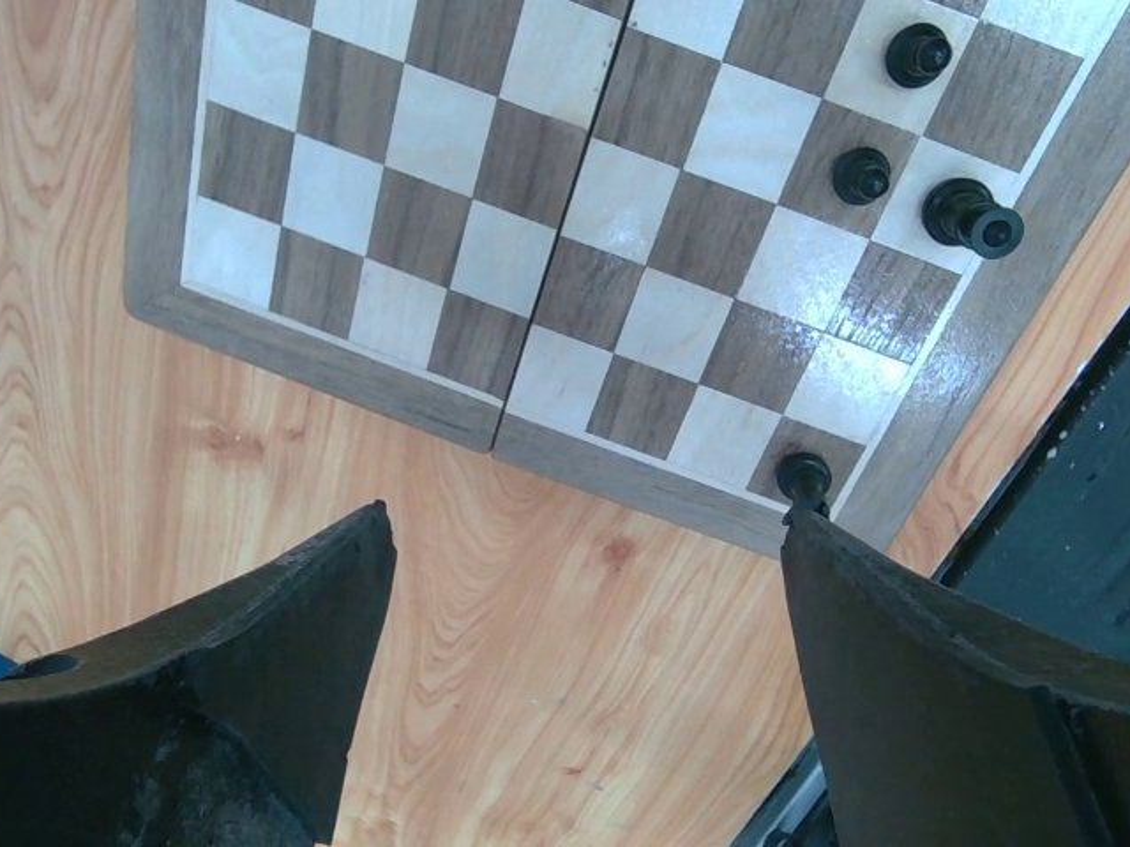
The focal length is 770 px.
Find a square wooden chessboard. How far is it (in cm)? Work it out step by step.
Pixel: (489, 212)
Edge pixels: (129, 276), (1056, 276)
Apparent size = 1056 - 129 = 927 px
Physical size ~ 30.3 cm
Distance = focal length * physical size / apparent size = 770 * 30.3 / 927 = 25.2 cm
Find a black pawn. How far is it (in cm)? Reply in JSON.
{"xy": [920, 52], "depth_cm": 19.9}
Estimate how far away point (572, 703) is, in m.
0.354
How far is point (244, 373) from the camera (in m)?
0.306
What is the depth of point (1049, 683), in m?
0.069
